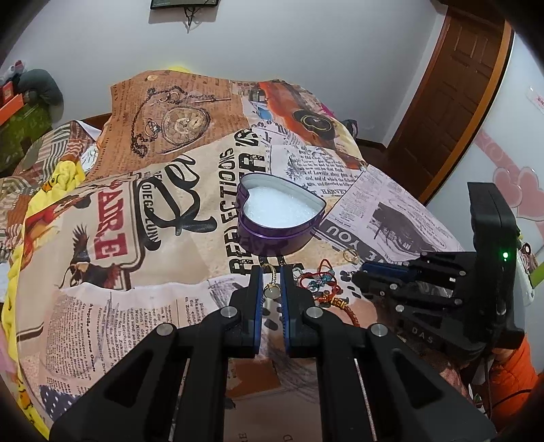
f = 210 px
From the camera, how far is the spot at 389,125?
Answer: Approx. 183.2 centimetres
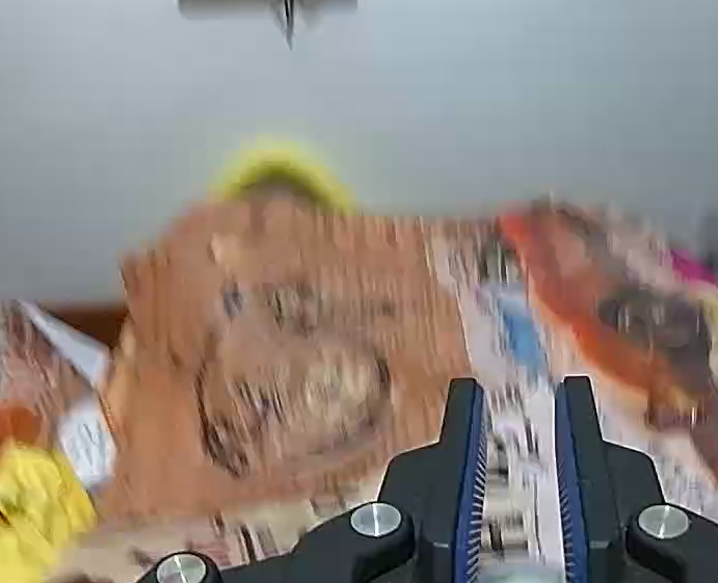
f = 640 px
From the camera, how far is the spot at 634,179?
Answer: Approx. 159.2 centimetres
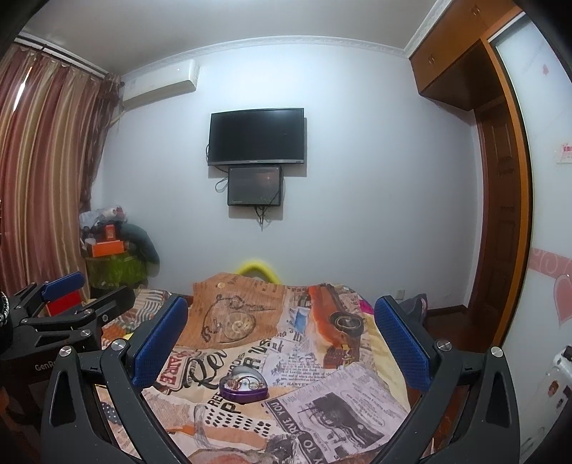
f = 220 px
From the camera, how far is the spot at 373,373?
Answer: Approx. 43.1 centimetres
